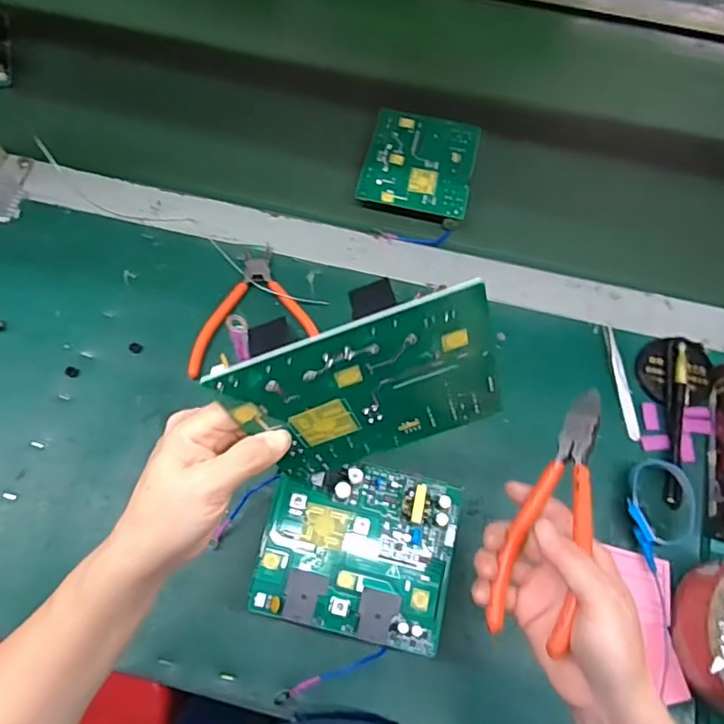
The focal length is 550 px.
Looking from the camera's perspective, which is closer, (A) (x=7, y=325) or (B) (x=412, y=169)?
(A) (x=7, y=325)

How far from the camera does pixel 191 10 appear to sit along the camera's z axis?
2.803ft

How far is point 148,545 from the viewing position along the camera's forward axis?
0.258m

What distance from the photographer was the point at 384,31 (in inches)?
31.62

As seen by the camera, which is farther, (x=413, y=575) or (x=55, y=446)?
(x=55, y=446)

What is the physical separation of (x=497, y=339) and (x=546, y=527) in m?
0.266

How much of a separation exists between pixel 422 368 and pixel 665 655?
1.112 ft

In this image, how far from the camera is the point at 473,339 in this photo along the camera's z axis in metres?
0.267

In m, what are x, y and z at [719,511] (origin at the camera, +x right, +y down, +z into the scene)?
(0.301, 0.126, 0.466)

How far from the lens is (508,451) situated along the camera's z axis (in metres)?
0.502

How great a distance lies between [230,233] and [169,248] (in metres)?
0.063

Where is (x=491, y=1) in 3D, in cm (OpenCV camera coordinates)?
(17.3, -48.1, 74.1)

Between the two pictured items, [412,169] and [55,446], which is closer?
[55,446]

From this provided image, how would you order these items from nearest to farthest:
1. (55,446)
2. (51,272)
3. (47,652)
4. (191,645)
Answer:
(47,652) < (191,645) < (55,446) < (51,272)

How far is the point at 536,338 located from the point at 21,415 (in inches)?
18.98

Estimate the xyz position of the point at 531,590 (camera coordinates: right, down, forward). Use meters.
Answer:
(0.101, 0.135, 0.327)

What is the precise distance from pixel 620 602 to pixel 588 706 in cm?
5.8

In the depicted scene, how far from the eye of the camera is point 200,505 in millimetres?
258

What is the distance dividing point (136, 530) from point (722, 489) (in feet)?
1.531

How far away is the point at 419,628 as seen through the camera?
369 mm

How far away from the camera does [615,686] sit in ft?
0.879

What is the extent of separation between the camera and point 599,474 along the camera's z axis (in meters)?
0.499

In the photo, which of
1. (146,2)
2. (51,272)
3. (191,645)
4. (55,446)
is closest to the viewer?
(191,645)
